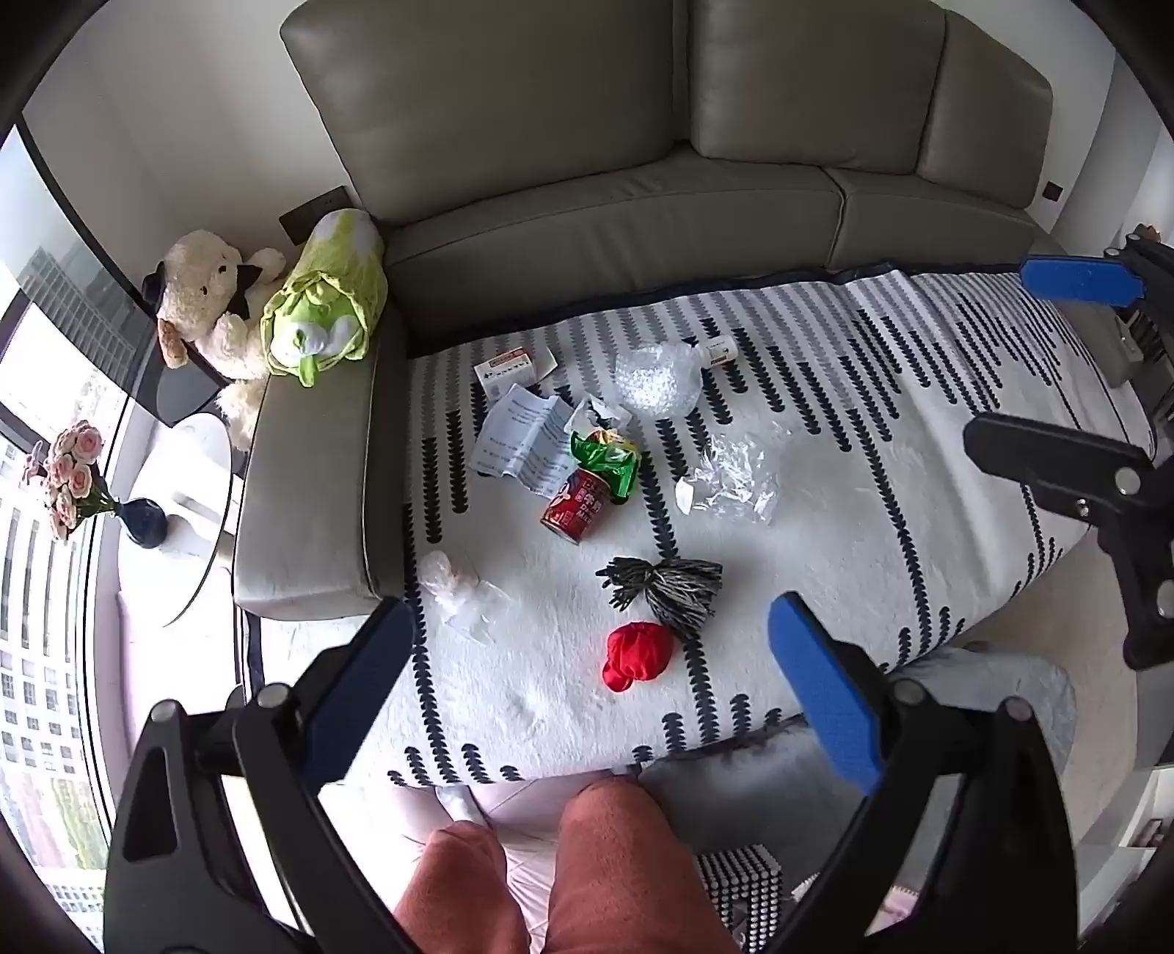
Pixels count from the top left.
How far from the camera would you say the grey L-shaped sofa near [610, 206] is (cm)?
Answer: 68.0
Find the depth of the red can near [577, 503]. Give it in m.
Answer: 0.596
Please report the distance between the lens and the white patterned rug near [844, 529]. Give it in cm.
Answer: 60.4
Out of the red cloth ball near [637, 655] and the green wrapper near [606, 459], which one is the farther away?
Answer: green wrapper
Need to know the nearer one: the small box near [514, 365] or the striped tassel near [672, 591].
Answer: striped tassel
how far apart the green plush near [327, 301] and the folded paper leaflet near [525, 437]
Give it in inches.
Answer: 14.9
